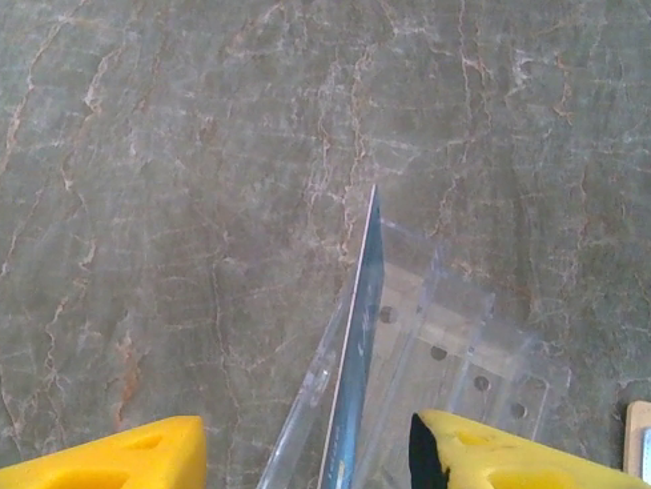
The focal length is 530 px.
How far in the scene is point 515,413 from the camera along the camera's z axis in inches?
9.48

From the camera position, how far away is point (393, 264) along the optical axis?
0.861 feet

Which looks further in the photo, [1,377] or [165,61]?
[165,61]

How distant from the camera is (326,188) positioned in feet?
0.902

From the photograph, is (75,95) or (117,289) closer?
(117,289)

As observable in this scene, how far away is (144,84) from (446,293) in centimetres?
20.1

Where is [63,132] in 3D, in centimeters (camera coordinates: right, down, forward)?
(-14.5, -6.2, 28.0)

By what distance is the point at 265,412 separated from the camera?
9.28 inches

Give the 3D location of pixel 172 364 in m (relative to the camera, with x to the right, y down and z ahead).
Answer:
(-0.072, 0.056, 0.241)

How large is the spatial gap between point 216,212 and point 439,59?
15.7cm

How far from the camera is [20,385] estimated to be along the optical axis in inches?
9.23

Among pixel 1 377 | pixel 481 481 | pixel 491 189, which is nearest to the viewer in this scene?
pixel 481 481

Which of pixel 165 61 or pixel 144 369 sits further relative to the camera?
pixel 165 61

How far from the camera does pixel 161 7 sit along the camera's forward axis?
1.021 ft

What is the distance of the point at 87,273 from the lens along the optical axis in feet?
0.832

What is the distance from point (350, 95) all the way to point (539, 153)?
0.107 meters

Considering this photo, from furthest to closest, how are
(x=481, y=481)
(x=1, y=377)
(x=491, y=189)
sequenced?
(x=491, y=189)
(x=1, y=377)
(x=481, y=481)

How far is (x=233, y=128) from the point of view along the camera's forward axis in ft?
0.934

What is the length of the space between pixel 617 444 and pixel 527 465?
0.205 metres

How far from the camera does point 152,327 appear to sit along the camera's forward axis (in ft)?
0.808

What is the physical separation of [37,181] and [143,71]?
0.086m

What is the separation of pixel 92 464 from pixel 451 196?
9.21 inches

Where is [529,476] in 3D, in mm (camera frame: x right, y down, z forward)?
(27, 31, 71)
